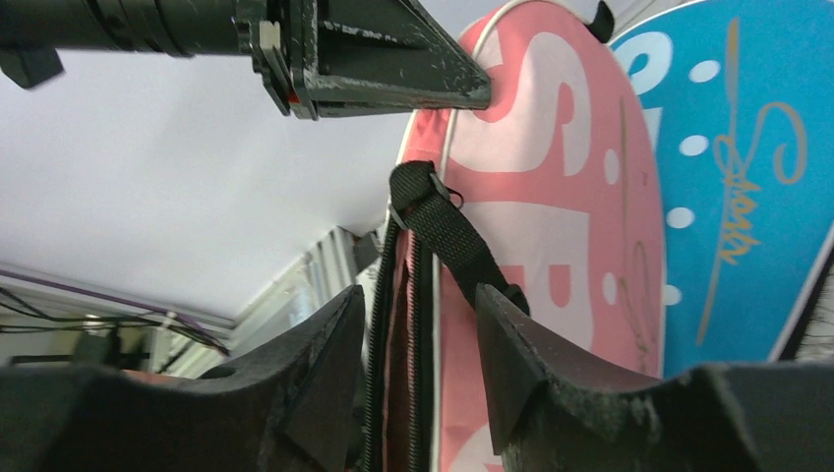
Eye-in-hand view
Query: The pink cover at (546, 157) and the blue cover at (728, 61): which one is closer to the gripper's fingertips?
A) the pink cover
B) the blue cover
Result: A
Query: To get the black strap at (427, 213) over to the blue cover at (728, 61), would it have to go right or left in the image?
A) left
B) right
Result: B
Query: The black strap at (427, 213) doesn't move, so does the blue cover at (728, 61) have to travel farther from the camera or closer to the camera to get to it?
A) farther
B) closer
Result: B
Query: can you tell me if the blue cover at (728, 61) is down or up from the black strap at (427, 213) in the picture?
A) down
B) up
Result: B
